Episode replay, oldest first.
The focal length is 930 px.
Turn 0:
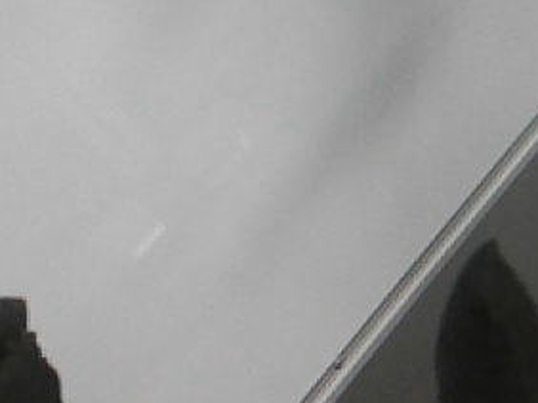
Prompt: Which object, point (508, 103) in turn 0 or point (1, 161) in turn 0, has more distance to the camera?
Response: point (508, 103) in turn 0

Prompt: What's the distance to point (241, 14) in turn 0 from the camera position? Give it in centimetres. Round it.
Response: 38

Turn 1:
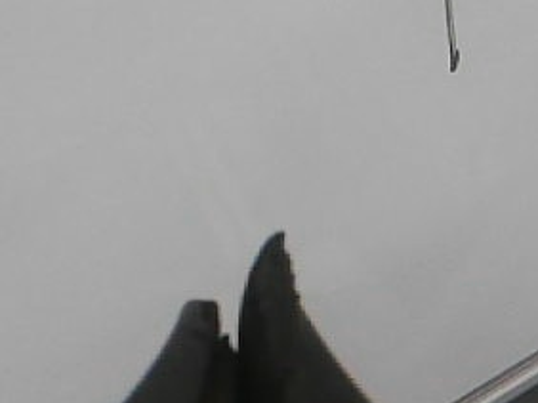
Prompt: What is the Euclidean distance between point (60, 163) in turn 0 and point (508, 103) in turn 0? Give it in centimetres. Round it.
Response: 25

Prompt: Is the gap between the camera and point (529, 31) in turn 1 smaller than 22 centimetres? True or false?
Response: False.

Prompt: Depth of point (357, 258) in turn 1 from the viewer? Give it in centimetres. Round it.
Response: 44

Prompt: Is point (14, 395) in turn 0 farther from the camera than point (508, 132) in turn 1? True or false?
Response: False.

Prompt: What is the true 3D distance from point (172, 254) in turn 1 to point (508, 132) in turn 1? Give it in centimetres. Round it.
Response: 18

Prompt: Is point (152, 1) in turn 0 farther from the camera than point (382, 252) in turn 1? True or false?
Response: False.

